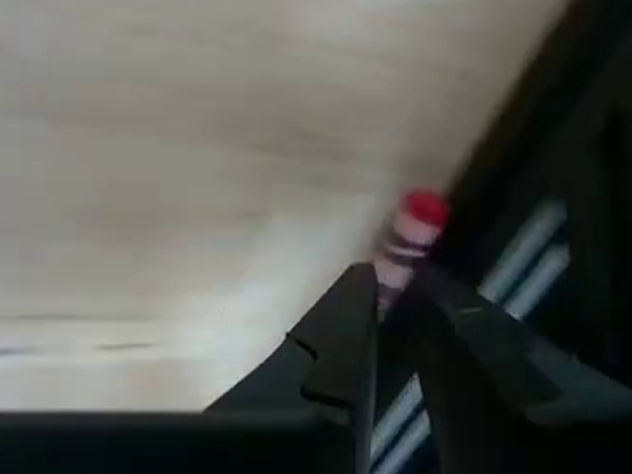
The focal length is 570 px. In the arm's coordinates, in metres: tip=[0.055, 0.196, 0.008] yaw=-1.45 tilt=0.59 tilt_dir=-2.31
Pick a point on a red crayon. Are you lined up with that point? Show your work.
Red crayon: at (413, 225)
Where the gripper would land: (377, 243)
Gap right in the image ≈ 0.007 m
Gap up in the image ≈ 0.005 m
Image right, in the arm's axes = (cos(yaw), sin(yaw)) = (cos(-1.45), sin(-1.45)) = (0.121, -0.993)
Image up, in the arm's axes = (-sin(yaw), cos(yaw)) = (0.993, 0.121)
Move = gap right × image right + gap up × image up = 0.007 × (0.121, -0.993) + 0.005 × (0.993, 0.121) = (0.006, -0.006) m
Target = tip + move = (0.055, 0.196) + (0.006, -0.006) = (0.061, 0.190) m
Length of the move = √(0.006² + (-0.006)²) = 0.008 m
Lined up (within 0.02 m)? 0.008 < 0.02, so yes
